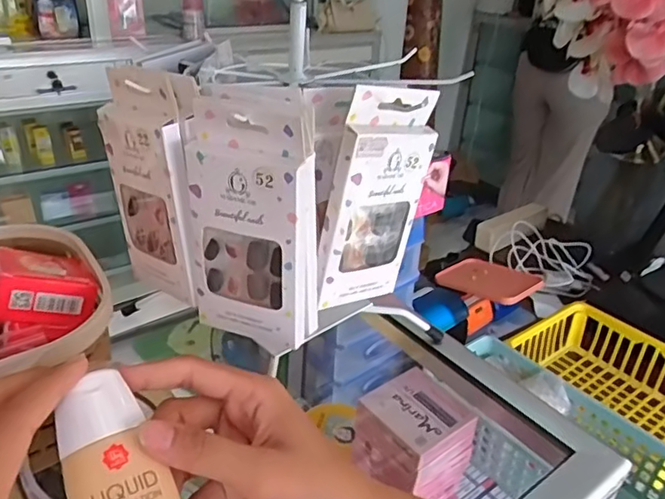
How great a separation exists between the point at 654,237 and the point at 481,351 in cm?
31.6

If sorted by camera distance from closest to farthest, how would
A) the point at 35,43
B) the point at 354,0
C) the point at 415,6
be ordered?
the point at 35,43 → the point at 354,0 → the point at 415,6

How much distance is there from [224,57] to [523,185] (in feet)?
7.719

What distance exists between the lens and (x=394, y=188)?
36.1cm

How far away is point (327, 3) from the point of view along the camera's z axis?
1.929 m

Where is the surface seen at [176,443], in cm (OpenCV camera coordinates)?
(-6.6, 8.2, 24.4)

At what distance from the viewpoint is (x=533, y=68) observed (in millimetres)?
2226

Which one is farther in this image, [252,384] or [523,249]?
[523,249]

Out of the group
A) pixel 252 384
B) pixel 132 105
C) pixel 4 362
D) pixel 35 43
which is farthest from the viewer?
pixel 35 43

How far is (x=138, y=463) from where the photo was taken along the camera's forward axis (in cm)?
23.9

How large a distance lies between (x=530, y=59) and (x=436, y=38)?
0.431m

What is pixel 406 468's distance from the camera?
0.478 m

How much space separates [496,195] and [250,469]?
8.640 feet

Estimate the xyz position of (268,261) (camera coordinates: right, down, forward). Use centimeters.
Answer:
(-3.8, 0.7, 33.5)

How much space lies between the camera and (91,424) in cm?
24.8

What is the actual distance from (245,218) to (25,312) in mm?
159

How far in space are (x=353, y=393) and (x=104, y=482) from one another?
0.524 meters

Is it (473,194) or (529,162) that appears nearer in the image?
(529,162)

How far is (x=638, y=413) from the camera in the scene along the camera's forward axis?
0.821 metres

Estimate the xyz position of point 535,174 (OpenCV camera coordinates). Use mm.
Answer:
(879, -324, 2487)

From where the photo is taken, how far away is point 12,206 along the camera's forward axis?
5.567 ft

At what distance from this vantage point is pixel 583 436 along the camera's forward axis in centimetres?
42.5
